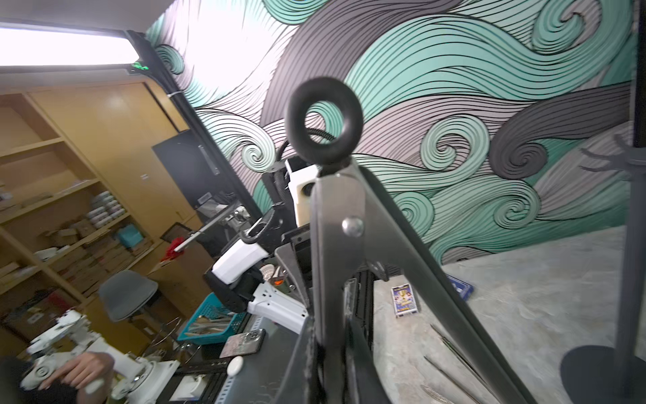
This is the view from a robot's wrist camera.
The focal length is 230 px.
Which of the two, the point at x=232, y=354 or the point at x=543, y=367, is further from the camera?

point at x=232, y=354

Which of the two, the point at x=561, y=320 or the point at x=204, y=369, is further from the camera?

point at x=204, y=369

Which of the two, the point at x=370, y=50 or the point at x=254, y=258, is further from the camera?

point at x=370, y=50

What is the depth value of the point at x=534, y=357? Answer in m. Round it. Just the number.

0.46

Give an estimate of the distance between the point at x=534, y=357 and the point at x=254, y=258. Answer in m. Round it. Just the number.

0.59

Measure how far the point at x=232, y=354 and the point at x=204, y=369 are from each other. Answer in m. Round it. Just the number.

0.13

